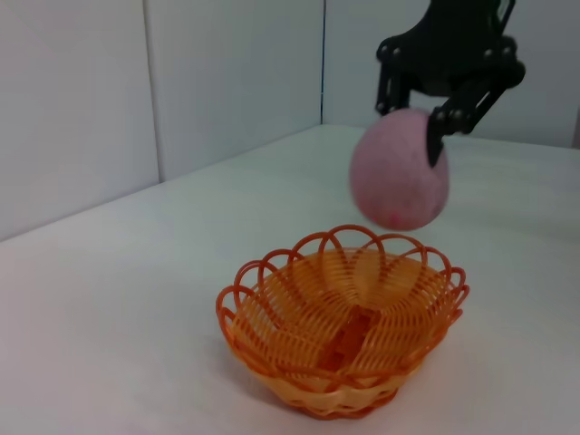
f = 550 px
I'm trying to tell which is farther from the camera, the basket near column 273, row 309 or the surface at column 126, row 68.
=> The surface at column 126, row 68, I'd say.
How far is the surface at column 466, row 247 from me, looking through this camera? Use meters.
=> It's roughly 0.456 meters from the lens.
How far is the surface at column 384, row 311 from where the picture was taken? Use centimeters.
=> It's roughly 33.9 centimeters from the lens.
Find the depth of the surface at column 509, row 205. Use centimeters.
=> Close to 54.4 centimeters.
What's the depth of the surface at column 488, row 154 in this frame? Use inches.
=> That's 27.9 inches.
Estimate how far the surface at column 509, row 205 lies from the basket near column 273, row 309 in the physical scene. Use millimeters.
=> About 313 millimeters.
